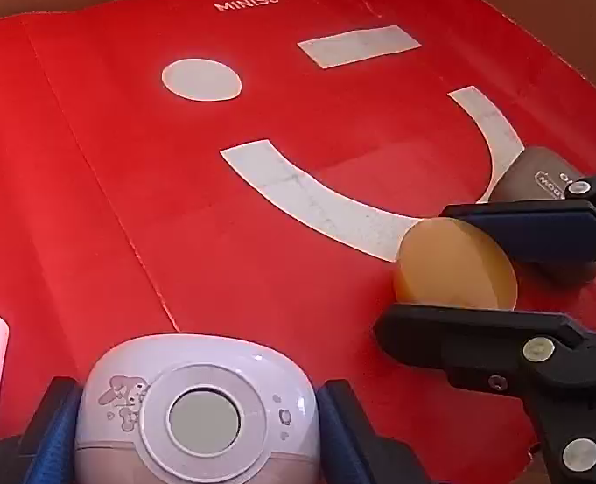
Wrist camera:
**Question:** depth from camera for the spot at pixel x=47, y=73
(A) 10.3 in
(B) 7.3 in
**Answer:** (B)

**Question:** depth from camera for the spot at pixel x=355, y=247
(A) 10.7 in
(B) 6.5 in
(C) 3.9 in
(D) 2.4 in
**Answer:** (B)

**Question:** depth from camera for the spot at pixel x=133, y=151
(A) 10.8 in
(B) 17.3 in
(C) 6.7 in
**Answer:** (C)

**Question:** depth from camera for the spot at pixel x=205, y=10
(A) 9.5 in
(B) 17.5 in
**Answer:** (A)

